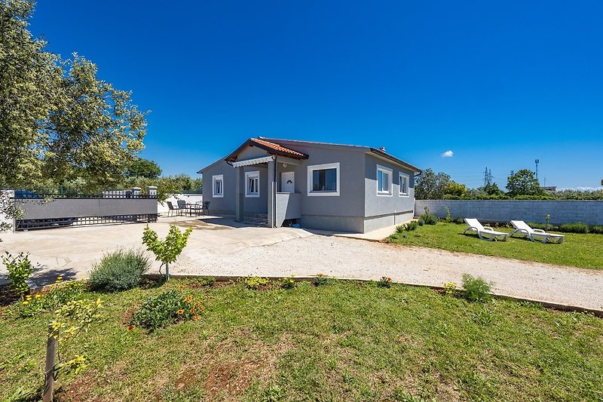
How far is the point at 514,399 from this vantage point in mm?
2512

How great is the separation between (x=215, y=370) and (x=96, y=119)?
570 cm

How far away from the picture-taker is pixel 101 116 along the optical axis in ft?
17.8

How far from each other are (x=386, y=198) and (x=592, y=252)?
30.0 ft

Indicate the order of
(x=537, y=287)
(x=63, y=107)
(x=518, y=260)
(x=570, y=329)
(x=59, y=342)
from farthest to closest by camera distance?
(x=518, y=260) > (x=537, y=287) > (x=63, y=107) > (x=570, y=329) > (x=59, y=342)

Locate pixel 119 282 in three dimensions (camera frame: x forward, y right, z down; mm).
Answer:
(5320, -3965, 1773)

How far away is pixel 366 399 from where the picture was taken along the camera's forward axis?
249 cm

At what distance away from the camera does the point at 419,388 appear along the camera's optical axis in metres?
2.64

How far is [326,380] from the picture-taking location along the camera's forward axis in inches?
108

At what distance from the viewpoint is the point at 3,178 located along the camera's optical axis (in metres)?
3.97

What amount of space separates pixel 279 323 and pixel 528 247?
1246cm

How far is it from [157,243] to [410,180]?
68.8 ft

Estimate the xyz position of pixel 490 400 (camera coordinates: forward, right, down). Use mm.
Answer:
(2500, 1933, 2037)

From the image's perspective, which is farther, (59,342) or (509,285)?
(509,285)

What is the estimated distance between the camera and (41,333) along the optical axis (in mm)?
3643

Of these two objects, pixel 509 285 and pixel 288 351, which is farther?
pixel 509 285

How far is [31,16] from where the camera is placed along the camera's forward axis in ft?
13.9

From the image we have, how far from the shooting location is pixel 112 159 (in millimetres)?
5543

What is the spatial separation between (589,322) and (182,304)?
7.04 m

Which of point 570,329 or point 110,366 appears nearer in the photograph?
point 110,366

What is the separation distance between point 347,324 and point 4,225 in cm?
701

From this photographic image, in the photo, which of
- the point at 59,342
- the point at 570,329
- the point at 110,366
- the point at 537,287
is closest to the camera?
the point at 59,342

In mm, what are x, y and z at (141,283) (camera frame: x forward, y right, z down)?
(5840, -3830, 1982)
